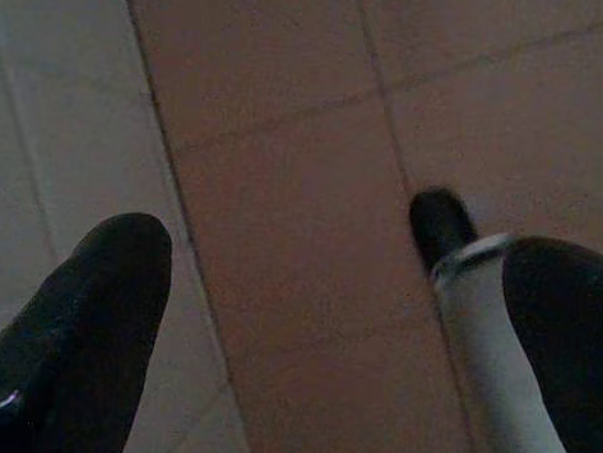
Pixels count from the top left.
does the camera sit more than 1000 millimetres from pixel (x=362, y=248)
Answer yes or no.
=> no
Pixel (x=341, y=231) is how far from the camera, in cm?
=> roughly 66.1 centimetres
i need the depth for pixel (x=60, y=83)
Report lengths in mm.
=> roughly 504 millimetres
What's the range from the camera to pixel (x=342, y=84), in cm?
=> roughly 64.4 centimetres
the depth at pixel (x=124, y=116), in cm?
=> roughly 61.3 centimetres
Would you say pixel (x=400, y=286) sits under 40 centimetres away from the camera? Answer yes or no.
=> no
